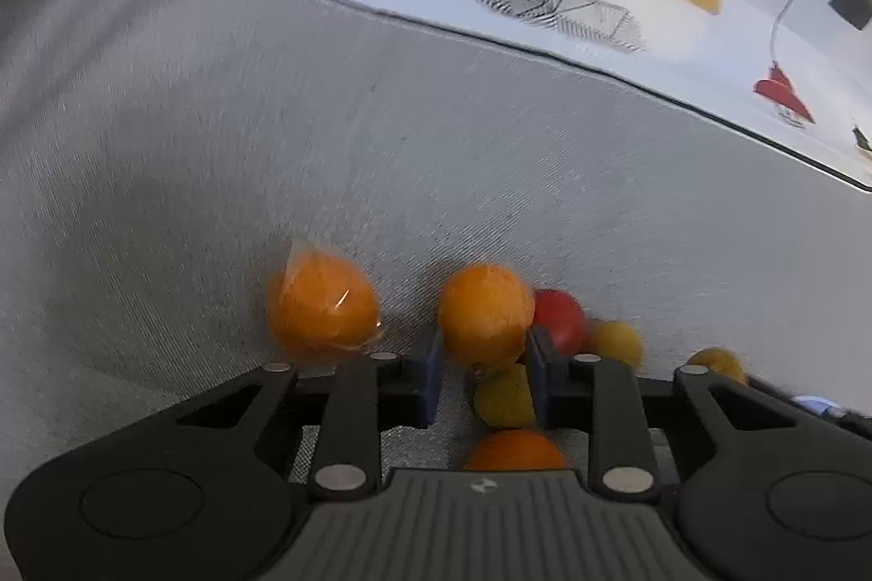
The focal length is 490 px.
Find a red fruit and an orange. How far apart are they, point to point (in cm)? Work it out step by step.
Red fruit: pixel (557, 310), depth ≈ 19.1 cm
Orange: pixel (509, 449), depth ≈ 15.4 cm
Gap across the image ≈ 4.7 cm
Depth gap = 19.1 - 15.4 = 3.7 cm
Total distance = √(gap across the image² + depth gap²) = √(4.7² + 3.7²) = 6.0 cm
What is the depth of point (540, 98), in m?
0.254
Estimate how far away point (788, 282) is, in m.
0.269
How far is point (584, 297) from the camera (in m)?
0.217
